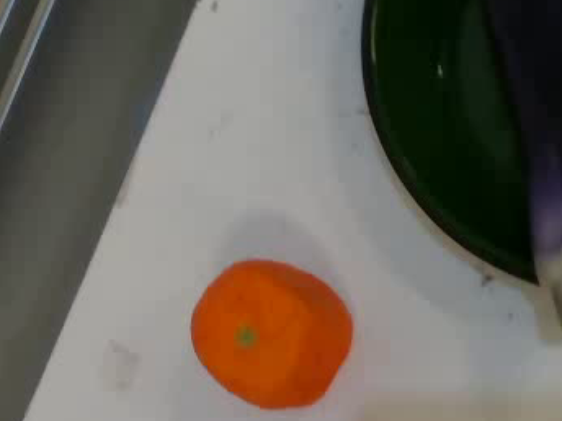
Which direction, left or right as seen by the camera, moves the orange fruit near x=270, y=335 horizontally farther from the eggplant?
Answer:
left
Pulling the eggplant to centre it in the picture: is the leading edge its right or left side?
Answer:
left
If you index the photo as a matrix with rows counted from the top, does the orange fruit near x=270, y=335 sit in a later row than the eggplant?
Answer:
yes
